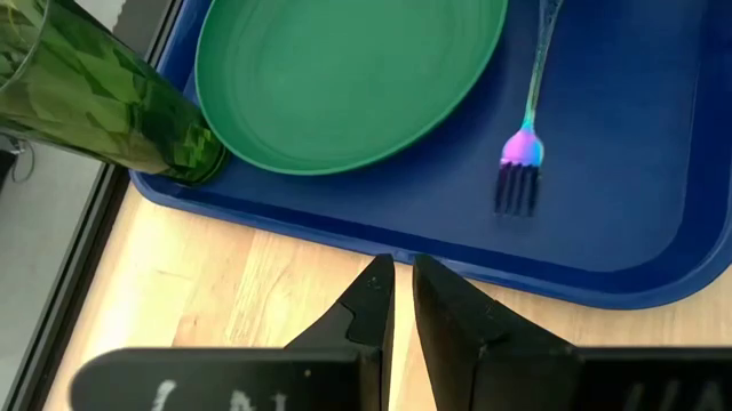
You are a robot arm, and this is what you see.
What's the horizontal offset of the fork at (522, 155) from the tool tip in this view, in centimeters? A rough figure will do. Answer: The side offset from the fingertips to the fork at (522, 155) works out to 9 centimeters right.
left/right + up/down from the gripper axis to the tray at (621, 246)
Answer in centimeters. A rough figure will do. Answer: To center the tray at (621, 246) on the tool axis, the gripper moves 14 centimeters right and 4 centimeters down.
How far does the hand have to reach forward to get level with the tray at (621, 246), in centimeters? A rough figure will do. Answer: In the pointing direction, the distance still to close between the jaws and the tray at (621, 246) is 10 centimeters.
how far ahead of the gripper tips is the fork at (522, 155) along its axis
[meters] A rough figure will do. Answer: Measured along the approach axis, the fingertips are short of the fork at (522, 155) by 0.14 meters.
